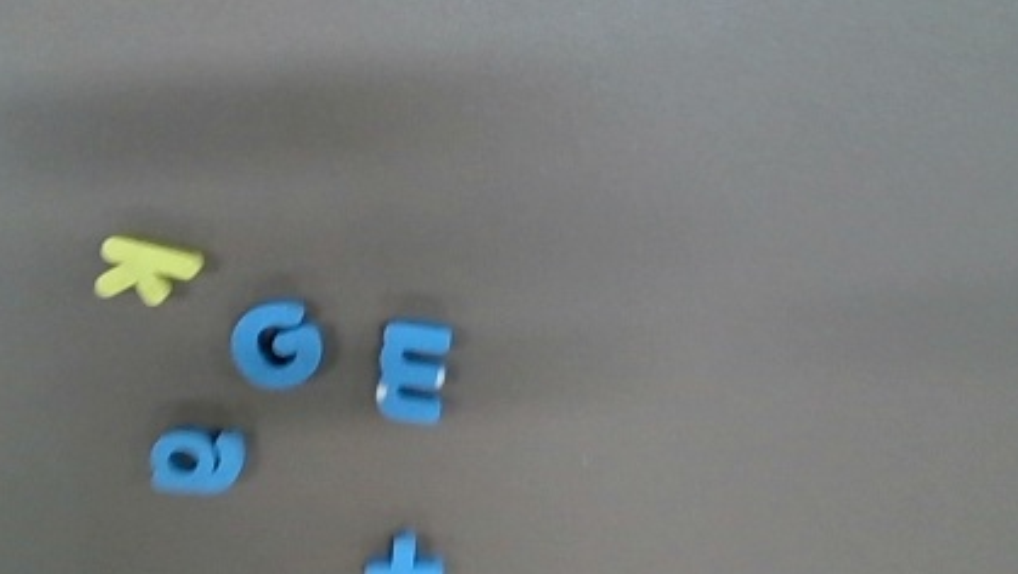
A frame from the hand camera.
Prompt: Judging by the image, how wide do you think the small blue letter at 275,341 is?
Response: Best guess: 3.2 centimetres.

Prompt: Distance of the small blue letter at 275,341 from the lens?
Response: Around 33.5 centimetres.

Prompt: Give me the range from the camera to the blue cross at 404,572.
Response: I'd say 35.9 centimetres.

